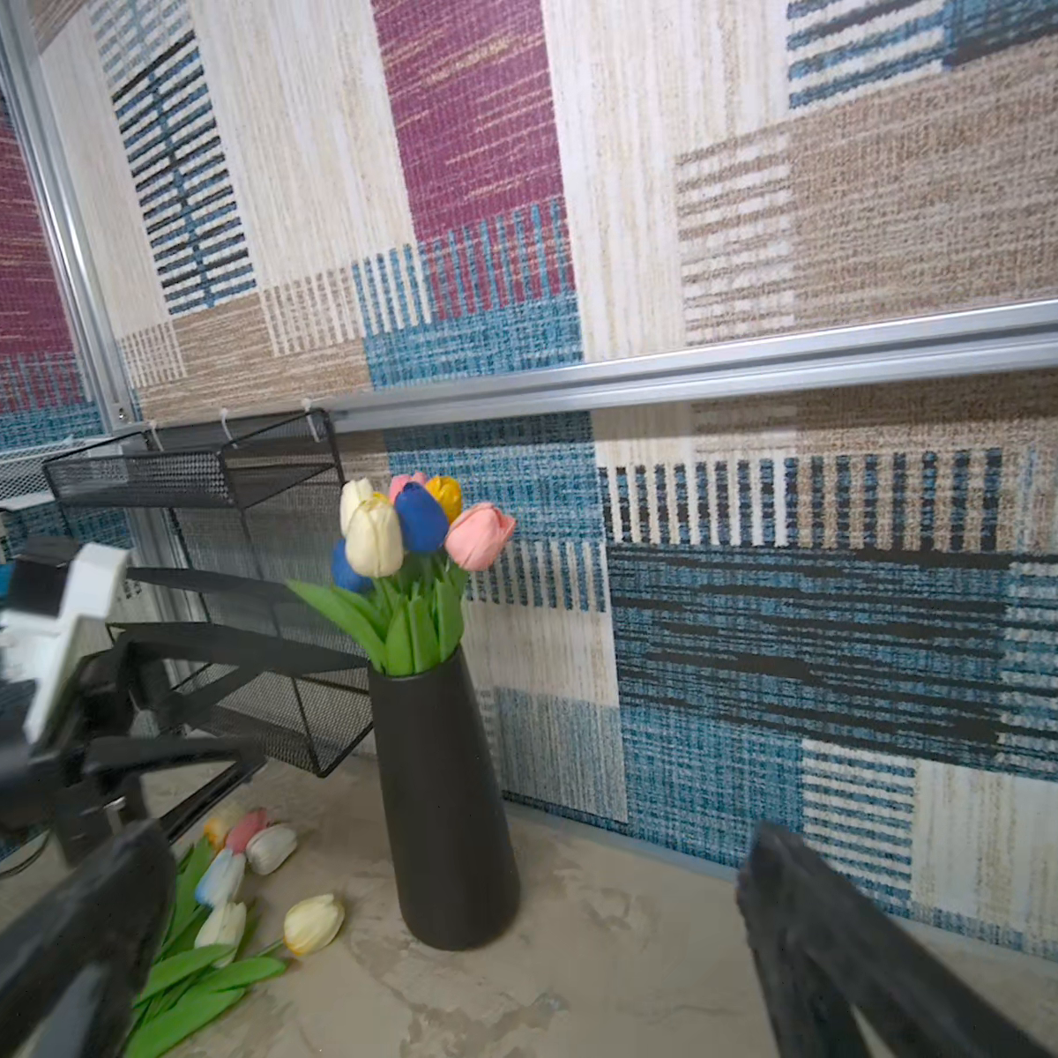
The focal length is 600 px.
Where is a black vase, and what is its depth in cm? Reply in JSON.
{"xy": [456, 868], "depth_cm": 43.7}
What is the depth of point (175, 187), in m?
0.63
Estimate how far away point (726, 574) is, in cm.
45.5
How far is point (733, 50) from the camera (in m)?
0.35
